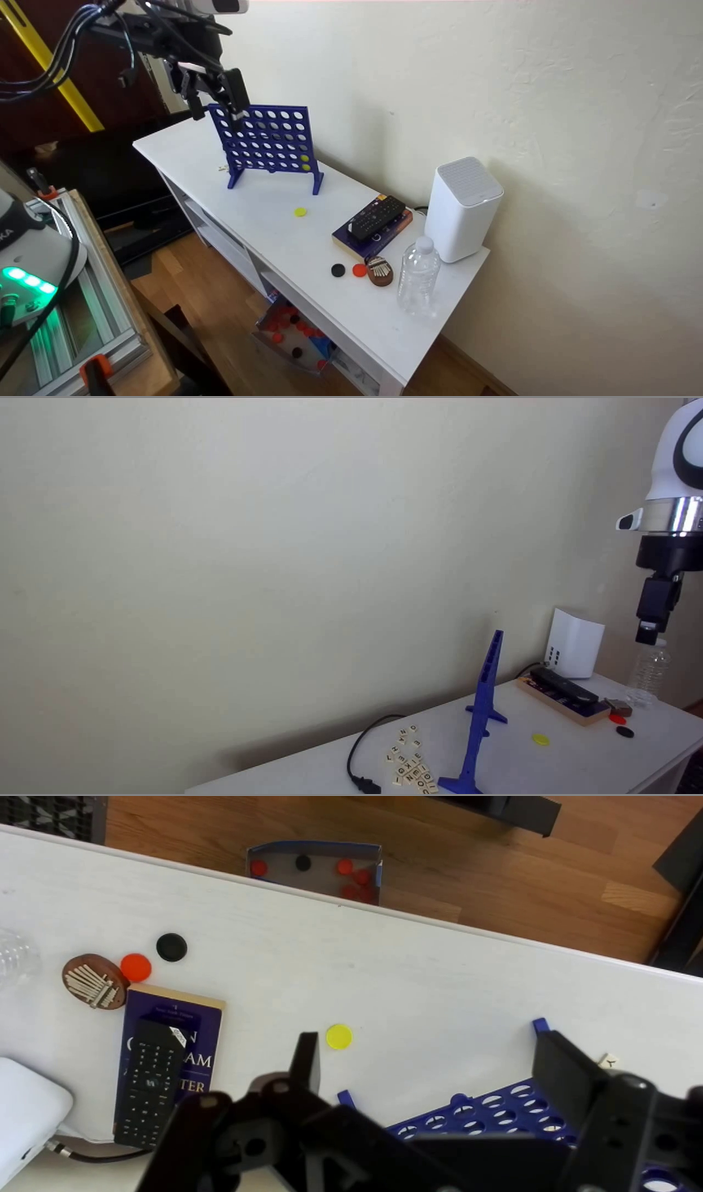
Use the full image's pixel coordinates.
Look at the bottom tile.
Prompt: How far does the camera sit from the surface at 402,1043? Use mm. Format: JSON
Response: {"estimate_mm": 506}

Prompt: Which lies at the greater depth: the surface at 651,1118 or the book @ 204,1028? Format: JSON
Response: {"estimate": "book @ 204,1028"}

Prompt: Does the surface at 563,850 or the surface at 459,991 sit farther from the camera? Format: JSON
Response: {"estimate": "surface at 563,850"}

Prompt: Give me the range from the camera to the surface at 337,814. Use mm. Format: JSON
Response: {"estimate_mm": 1003}

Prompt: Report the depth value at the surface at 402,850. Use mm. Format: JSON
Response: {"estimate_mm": 1038}

